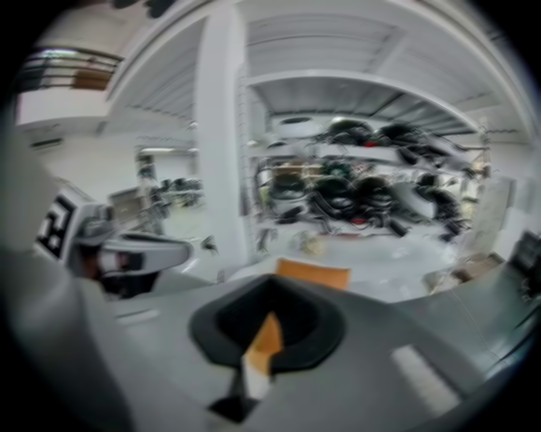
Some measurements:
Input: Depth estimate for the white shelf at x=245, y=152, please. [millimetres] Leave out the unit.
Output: 654
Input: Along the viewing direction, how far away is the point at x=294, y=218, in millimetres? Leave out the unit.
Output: 694
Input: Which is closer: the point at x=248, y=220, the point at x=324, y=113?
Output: point at x=248, y=220
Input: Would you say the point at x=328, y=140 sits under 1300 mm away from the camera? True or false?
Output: True
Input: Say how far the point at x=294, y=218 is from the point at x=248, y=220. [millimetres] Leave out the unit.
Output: 281
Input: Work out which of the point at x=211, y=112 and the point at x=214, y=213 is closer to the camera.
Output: point at x=211, y=112
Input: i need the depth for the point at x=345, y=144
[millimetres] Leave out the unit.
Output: 537
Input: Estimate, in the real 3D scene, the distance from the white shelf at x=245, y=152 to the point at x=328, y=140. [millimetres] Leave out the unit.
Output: 439
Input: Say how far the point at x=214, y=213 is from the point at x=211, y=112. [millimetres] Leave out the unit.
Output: 559
